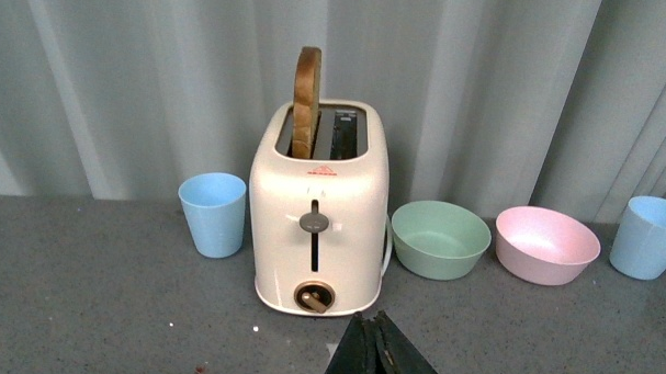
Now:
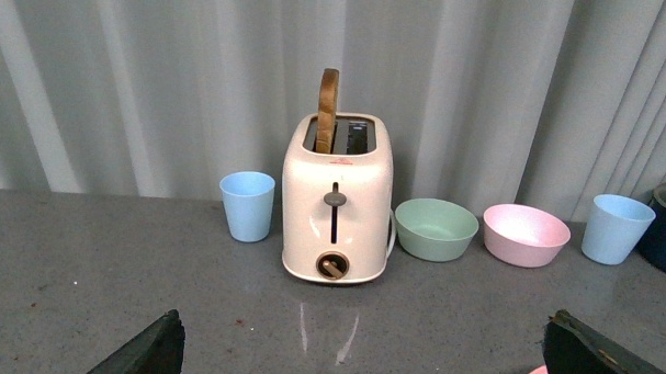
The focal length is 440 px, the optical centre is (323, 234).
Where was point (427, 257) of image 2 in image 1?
[429, 275]
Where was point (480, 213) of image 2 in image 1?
[490, 215]
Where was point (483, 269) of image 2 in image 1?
[495, 288]
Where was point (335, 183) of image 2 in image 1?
[314, 201]
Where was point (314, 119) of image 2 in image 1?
[291, 109]
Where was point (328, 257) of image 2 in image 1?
[308, 288]
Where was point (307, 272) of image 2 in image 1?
[284, 304]
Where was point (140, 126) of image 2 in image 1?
[85, 118]
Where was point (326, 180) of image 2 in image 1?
[303, 196]
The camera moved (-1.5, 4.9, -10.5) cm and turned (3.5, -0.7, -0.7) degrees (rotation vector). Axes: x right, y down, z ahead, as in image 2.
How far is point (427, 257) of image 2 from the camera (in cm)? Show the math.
Match in image 1: (429, 275)
Lens distortion: small
Without the rotation = (429, 275) rotated by (-3.5, 0.7, 0.7) degrees = (435, 304)
Shift in y = 304 − 257 = 47 px
Pixels from centre = 304 − 234 = 70 px
Depth = (focal length × move down − pixels from centre × move ahead) / shift = (440 × 4.9 − 70 × (-10.5)) / 47 = (2156 − (-735)) / 47 = 2891 / 47 = 61.5 cm
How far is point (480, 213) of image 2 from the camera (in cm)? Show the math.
Match in image 1: (490, 215)
Lens distortion: small
Without the rotation = (490, 215) rotated by (-3.5, 0.7, 0.7) degrees = (496, 244)
Shift in y = 244 − 213 = 31 px
Pixels from centre = 244 − 234 = 10 px
Depth = (focal length × move down − pixels from centre × move ahead) / shift = (440 × 4.9 − 10 × (-10.5)) / 31 = (2156 − (-105)) / 31 = 2261 / 31 = 72.9 cm
